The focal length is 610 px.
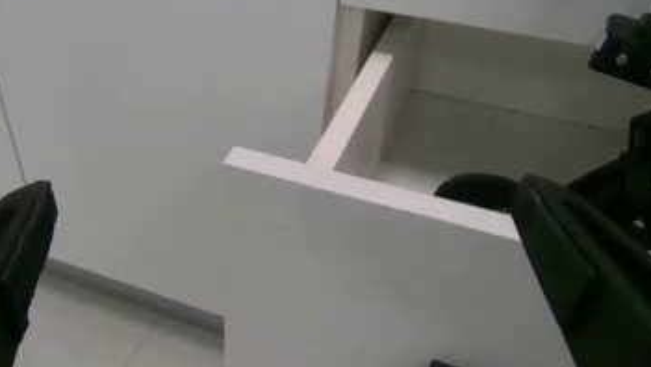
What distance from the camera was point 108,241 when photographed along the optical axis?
74.4 centimetres

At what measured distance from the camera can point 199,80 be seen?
0.586 metres

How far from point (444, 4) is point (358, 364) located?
0.283 meters

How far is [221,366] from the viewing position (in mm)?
803

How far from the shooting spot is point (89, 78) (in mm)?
622

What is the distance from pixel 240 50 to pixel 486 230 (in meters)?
0.339

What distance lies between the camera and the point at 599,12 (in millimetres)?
468

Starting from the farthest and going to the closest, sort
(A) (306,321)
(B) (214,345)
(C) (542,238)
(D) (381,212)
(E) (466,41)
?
(B) (214,345)
(E) (466,41)
(A) (306,321)
(D) (381,212)
(C) (542,238)

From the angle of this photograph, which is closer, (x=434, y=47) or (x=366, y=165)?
(x=366, y=165)

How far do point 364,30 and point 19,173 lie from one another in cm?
47.5

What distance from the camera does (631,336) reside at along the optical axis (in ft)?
0.323

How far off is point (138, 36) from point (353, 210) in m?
0.369

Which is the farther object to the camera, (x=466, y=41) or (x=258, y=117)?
(x=466, y=41)

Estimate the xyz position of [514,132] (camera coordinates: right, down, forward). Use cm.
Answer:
(20.1, -5.3, 70.2)

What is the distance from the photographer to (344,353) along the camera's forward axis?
0.368m

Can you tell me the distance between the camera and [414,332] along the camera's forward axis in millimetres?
340

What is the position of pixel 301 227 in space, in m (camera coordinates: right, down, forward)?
(-0.014, 0.024, 0.323)

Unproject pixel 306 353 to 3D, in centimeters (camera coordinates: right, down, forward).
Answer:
(-1.2, 10.8, 37.8)

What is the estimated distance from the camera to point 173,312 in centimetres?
85.0

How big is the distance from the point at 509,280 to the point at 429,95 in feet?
1.540

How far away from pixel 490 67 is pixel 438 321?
1.486ft

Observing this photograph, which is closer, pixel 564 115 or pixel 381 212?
pixel 381 212

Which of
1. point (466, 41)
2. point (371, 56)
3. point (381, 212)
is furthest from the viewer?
point (466, 41)
